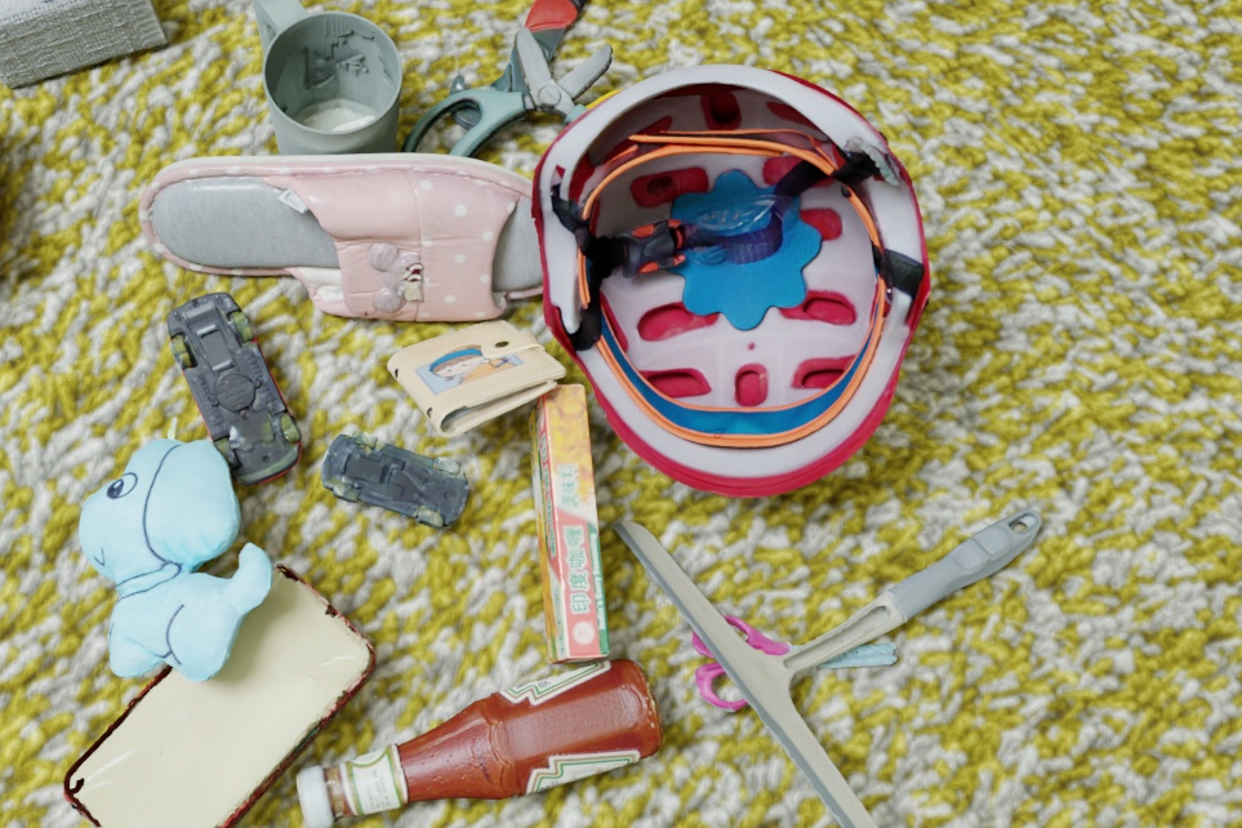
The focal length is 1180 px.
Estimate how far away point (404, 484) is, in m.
0.707
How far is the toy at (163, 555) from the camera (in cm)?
66.6
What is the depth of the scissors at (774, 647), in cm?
72.6
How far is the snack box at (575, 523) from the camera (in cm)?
70.3
